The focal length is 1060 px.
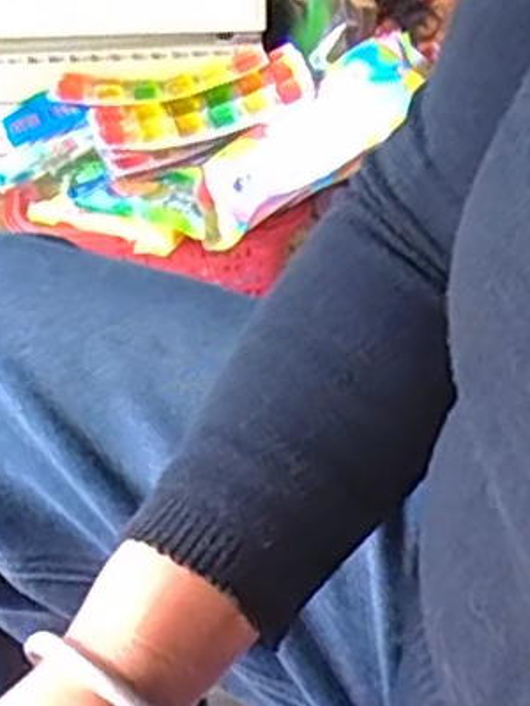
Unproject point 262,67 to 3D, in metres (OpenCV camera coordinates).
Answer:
(-0.002, -0.269, 0.999)

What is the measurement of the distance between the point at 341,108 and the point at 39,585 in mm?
590

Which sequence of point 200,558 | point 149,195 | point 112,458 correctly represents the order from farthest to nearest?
1. point 149,195
2. point 112,458
3. point 200,558

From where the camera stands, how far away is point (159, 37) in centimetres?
104.4

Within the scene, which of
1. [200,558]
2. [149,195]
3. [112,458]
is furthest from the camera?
[149,195]

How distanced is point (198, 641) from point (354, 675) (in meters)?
0.145

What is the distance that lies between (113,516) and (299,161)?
0.524 meters

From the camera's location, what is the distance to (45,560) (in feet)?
1.599

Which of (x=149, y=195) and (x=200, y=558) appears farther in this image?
(x=149, y=195)

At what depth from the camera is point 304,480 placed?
346 millimetres

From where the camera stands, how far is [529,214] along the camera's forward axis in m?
0.224

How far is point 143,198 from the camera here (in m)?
0.953

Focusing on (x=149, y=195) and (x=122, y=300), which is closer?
(x=122, y=300)

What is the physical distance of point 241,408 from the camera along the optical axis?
14.07 inches

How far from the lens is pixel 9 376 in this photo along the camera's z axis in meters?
0.465

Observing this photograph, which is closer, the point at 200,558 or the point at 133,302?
the point at 200,558

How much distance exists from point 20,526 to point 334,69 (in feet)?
2.102

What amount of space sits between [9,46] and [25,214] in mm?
179

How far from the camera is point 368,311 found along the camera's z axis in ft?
1.180

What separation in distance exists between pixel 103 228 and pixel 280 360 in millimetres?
595

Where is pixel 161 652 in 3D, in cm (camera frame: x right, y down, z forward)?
(-3.1, 9.1, 32.3)

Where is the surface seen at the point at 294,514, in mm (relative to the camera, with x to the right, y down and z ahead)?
(10, 53, 345)

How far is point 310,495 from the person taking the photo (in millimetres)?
348
